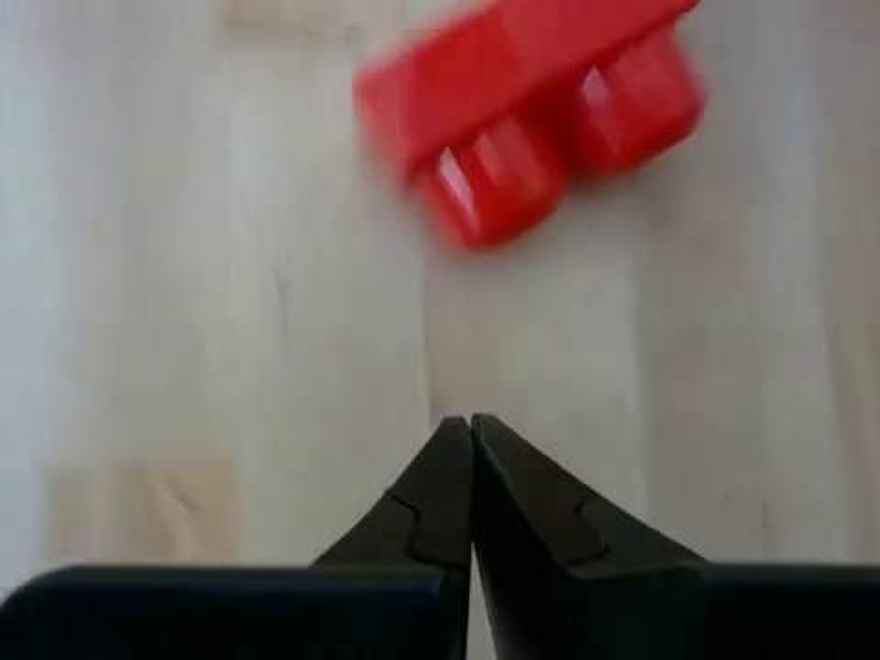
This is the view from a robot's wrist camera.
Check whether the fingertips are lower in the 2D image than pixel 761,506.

no

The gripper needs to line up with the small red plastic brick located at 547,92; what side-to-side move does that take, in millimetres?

right 13

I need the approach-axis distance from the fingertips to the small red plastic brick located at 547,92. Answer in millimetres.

15

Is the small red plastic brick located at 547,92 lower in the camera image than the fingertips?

no

